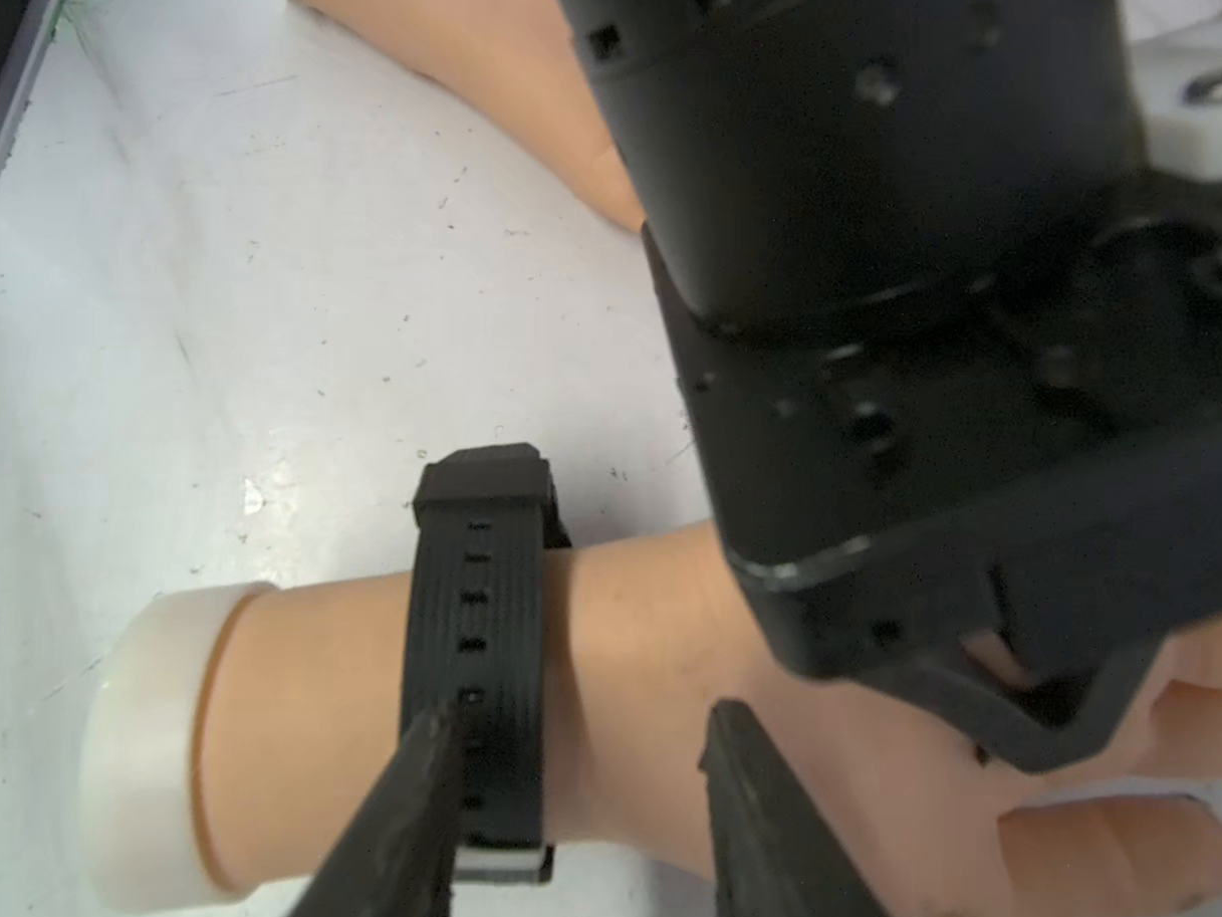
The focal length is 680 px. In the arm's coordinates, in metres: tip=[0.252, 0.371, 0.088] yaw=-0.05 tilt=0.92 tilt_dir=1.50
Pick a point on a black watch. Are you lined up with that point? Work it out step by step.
Black watch: pixel (486, 492)
Going straight down, the gripper lands at: (579, 738)
Gap right in the image: about -0.018 m
Gap up in the image: about 0.036 m
Image right, in the arm's axes = (cos(yaw), sin(yaw)) = (cos(-0.05), sin(-0.05)) = (0.999, -0.050)
Image up, in the arm's axes = (-sin(yaw), cos(yaw)) = (0.050, 0.999)
Move = gap right * image right + gap up * image up = -0.018 * (0.999, -0.050) + 0.036 * (0.050, 0.999) = (-0.016, 0.037) m
New position = tip + move = (0.252, 0.371) + (-0.016, 0.037) = (0.236, 0.408) m
Length of the move = sqrt((-0.016)^2 + 0.037^2) = 0.040 m
Lined up (within 0.02 m)? 0.040 >= 0.02, so no
